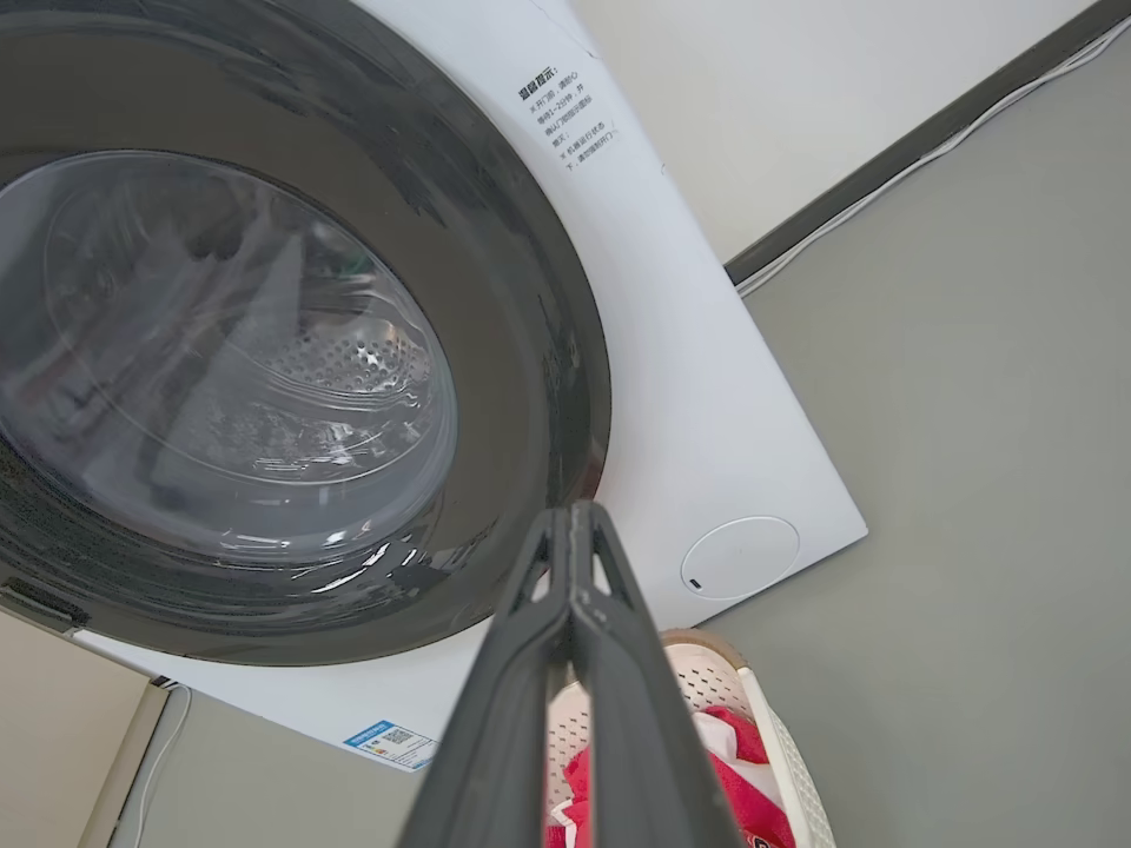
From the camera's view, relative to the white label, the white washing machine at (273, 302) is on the left.
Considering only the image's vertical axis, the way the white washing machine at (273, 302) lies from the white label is down.
